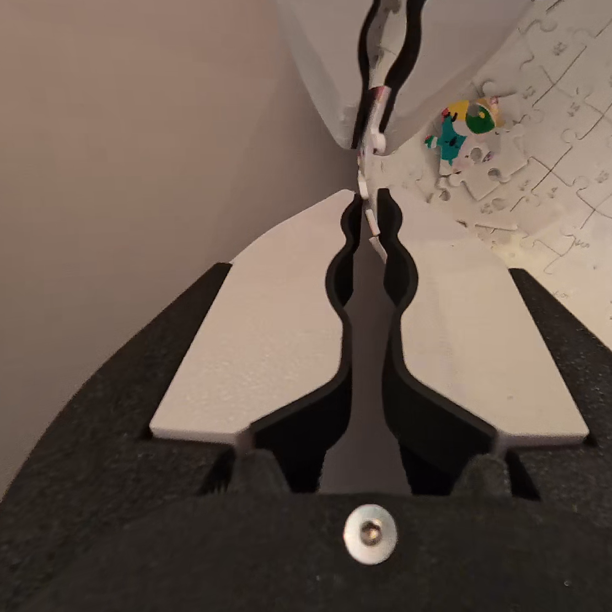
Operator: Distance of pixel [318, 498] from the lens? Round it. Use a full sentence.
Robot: The photo places pixel [318, 498] at a depth of 2 inches.
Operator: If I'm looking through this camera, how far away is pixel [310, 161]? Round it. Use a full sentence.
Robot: From the viewpoint of this photo, pixel [310, 161] is 7 inches away.
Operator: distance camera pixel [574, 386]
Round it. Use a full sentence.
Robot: Pixel [574, 386] lies at roughly 3 inches from the camera.
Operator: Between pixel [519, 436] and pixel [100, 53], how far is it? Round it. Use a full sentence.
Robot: From pixel [100, 53] to pixel [519, 436] it is 8 inches.
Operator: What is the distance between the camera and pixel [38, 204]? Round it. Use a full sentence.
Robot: Along the camera's viewing axis, pixel [38, 204] is 7 inches out.
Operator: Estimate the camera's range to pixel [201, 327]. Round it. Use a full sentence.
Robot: Along the camera's viewing axis, pixel [201, 327] is 3 inches out.
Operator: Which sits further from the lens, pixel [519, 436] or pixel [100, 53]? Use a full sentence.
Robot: Between pixel [100, 53] and pixel [519, 436], the greater distance from the camera belongs to pixel [100, 53].
